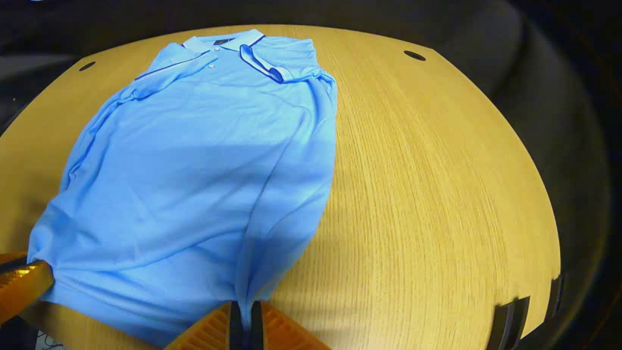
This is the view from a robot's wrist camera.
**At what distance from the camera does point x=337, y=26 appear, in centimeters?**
54.1 cm

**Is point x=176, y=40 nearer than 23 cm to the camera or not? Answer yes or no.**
no

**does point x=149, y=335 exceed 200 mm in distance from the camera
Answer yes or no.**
no

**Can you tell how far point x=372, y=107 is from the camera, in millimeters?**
293 mm

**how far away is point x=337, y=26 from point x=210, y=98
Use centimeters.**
48.9 cm

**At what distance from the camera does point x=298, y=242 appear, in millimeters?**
167 mm

